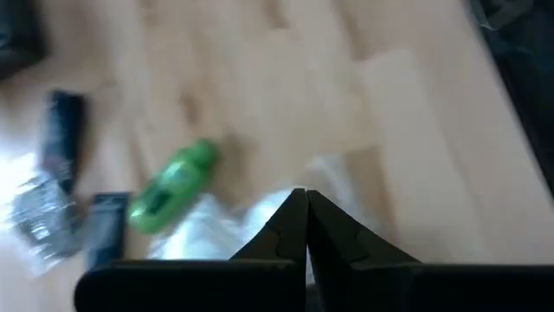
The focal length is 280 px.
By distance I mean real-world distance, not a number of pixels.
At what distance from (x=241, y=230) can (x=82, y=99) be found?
21.7 cm

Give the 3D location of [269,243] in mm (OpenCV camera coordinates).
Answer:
(-2, 20, 65)

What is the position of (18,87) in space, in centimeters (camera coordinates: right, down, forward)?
(-29.7, -8.1, 31.6)

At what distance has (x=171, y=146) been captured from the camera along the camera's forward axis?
274 millimetres

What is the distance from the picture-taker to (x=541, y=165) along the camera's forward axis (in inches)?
8.17

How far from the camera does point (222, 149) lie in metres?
0.262

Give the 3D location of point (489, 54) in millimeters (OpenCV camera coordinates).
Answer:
(166, -82, 218)

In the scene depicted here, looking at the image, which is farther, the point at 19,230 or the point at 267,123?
the point at 19,230

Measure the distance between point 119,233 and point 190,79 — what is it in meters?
0.165

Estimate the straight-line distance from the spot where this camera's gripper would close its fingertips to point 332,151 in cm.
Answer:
13.9

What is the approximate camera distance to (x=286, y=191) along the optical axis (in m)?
0.247

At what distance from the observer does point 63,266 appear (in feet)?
0.969

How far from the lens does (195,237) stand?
0.247m

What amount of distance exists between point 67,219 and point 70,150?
0.071 meters

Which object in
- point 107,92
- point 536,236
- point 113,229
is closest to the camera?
point 536,236

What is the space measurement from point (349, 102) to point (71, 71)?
29.6 centimetres

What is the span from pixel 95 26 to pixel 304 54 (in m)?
0.229

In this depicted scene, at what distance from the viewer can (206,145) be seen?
0.828 feet

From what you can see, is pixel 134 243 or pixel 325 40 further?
pixel 134 243

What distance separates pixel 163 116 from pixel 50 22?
0.181 meters

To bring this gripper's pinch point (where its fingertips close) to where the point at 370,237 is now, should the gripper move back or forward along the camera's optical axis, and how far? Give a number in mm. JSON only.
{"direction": "back", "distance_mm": 42}

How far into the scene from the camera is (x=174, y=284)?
0.035 meters

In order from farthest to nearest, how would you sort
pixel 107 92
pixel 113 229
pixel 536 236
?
1. pixel 107 92
2. pixel 113 229
3. pixel 536 236

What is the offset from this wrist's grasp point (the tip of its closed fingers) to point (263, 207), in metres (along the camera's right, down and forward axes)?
(-0.023, 0.023, 0.133)

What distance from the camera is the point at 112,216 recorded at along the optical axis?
0.274m

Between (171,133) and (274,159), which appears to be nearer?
(274,159)

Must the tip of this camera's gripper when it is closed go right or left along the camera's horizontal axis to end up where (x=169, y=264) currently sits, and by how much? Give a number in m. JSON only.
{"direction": "left", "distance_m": 0.024}
